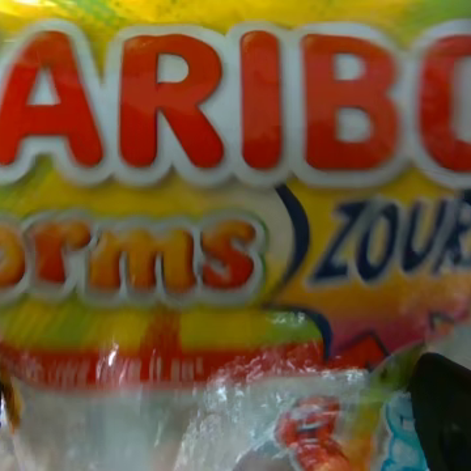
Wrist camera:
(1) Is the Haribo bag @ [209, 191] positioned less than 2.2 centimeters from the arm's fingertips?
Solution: No.
